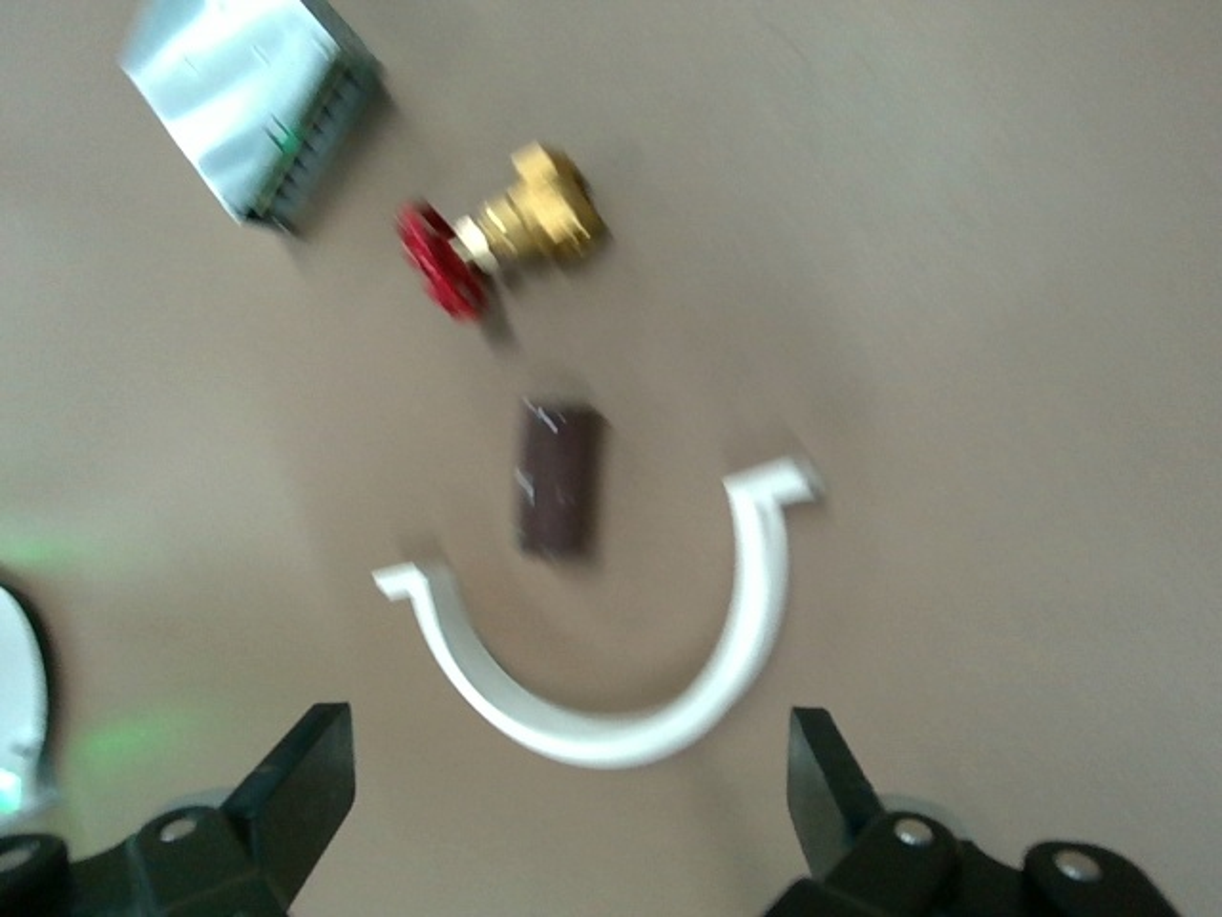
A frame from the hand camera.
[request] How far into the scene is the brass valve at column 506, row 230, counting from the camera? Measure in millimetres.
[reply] About 294 millimetres
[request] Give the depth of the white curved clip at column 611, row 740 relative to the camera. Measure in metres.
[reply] About 0.283 metres
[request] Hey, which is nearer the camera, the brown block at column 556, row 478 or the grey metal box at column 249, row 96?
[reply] The brown block
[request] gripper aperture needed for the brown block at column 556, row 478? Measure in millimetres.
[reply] About 35 millimetres
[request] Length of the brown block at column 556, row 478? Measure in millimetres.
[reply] About 62 millimetres
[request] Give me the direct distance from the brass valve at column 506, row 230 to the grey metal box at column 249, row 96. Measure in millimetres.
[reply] About 158 millimetres
